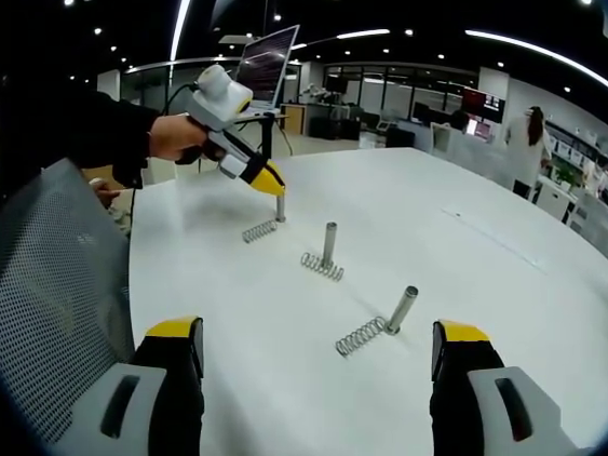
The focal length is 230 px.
<question>is the spot at pixel (192, 367) behind the spot at pixel (400, 238) depth-wise</question>
<answer>no</answer>
<question>is the spot at pixel (339, 71) behind the spot at pixel (400, 265) depth-wise</question>
<answer>yes</answer>
<question>is the spot at pixel (347, 176) behind the spot at pixel (444, 165) depth-wise</question>
<answer>no</answer>
<question>Guess how far the spot at pixel (449, 259) is from the lens. (Unit: mm) Leave out the unit.</question>
<answer>293</answer>
<question>What's the 3D distance the spot at pixel (339, 71) to the spot at pixel (400, 238)? (Unit: mm) Leave out the unit.</question>
<answer>6612</answer>
